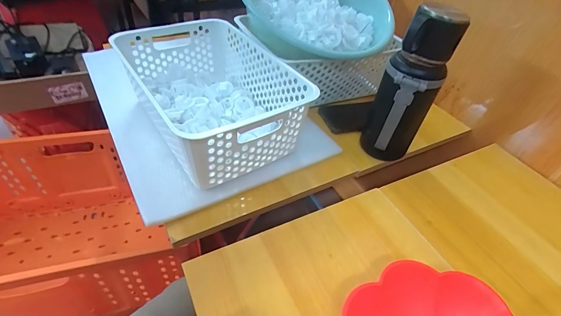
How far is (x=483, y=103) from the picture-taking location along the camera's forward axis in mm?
596

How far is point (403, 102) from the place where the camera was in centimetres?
42.2

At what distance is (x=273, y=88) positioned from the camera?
0.507 metres

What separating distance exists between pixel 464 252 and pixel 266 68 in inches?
15.76

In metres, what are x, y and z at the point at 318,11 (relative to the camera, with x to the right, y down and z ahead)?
(0.067, -0.254, 0.527)

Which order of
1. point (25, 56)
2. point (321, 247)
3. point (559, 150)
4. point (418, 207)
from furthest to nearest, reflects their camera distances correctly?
point (25, 56) → point (559, 150) → point (418, 207) → point (321, 247)

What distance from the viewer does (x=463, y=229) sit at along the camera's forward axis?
0.424m

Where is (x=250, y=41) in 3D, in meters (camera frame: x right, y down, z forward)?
(-0.052, -0.203, 0.529)

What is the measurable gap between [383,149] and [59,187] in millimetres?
868

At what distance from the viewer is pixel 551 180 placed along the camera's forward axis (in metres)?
0.522

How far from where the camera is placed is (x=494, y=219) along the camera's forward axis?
443mm

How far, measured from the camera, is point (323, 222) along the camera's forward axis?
1.366 feet

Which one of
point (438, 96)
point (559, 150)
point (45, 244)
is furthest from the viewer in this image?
point (45, 244)

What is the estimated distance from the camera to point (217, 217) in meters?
0.403

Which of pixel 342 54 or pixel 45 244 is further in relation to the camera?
pixel 45 244

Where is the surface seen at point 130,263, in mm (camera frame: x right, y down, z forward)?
(-281, 197, 568)

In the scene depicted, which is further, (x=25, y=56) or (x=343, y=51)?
(x=25, y=56)

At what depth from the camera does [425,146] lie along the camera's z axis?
563mm

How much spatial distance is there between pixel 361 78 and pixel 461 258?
14.28 inches

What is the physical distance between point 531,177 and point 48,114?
3.608 feet

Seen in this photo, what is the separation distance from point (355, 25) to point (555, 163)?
0.428 metres

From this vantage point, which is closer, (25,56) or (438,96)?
(438,96)

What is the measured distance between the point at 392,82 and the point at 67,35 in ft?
2.832
